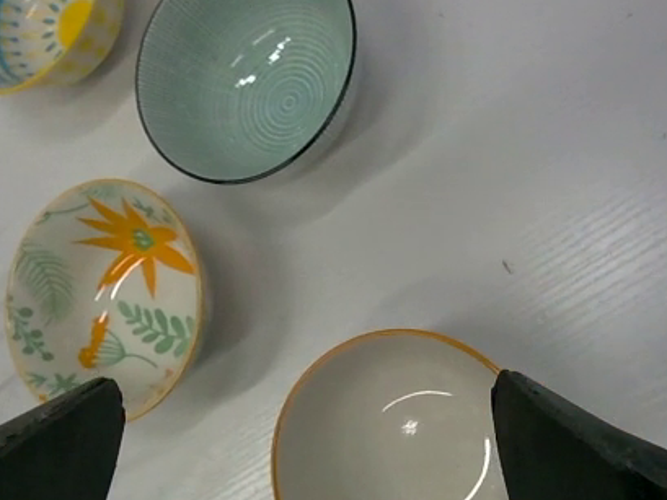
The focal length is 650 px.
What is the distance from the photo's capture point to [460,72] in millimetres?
315

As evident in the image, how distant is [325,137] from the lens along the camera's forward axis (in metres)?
0.28

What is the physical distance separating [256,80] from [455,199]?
0.12 metres

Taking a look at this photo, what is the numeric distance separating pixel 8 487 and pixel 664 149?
27.4 centimetres

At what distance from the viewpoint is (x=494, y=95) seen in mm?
307

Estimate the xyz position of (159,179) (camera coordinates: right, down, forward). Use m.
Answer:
(-0.099, -0.039, 0.371)

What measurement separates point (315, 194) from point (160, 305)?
103 millimetres

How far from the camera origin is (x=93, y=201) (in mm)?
327

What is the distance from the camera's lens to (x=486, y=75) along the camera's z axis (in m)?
0.31

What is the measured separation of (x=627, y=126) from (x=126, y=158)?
267 mm

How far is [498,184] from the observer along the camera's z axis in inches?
11.79

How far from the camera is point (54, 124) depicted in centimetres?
40.8

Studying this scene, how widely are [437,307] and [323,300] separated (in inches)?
2.28

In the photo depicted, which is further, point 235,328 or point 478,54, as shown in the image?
point 235,328

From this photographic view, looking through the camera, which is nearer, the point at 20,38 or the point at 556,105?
the point at 556,105

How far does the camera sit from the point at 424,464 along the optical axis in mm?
290

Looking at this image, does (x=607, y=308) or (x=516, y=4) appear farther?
(x=516, y=4)

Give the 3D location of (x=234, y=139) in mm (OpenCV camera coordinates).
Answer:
(-50, -55, 329)

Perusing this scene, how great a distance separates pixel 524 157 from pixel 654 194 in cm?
5.7

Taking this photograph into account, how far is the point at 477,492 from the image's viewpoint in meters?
0.28

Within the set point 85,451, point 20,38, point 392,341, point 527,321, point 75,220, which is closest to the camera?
point 85,451

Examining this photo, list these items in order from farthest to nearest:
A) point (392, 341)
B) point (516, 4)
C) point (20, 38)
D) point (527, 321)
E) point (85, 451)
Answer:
point (20, 38) → point (516, 4) → point (527, 321) → point (392, 341) → point (85, 451)

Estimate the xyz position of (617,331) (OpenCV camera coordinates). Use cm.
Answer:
(12.0, 3.5, 27.1)
